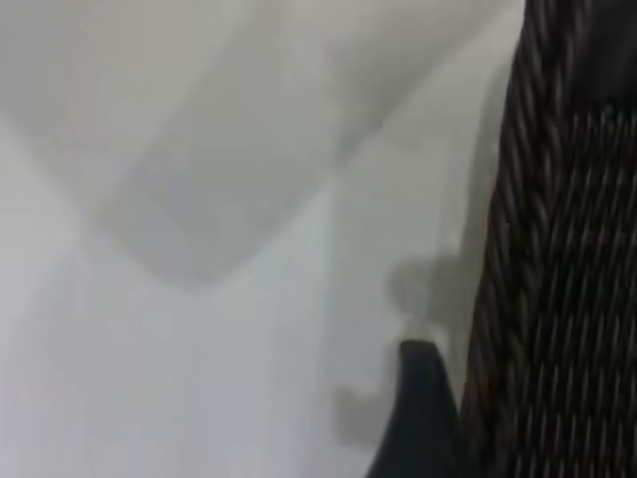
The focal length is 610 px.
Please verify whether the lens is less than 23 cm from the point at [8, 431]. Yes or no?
No
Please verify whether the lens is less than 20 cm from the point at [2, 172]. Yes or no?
No
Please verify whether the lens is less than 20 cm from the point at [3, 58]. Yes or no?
No
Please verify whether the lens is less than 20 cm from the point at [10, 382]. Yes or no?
No
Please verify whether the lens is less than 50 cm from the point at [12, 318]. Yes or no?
Yes
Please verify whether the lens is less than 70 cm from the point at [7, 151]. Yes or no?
Yes
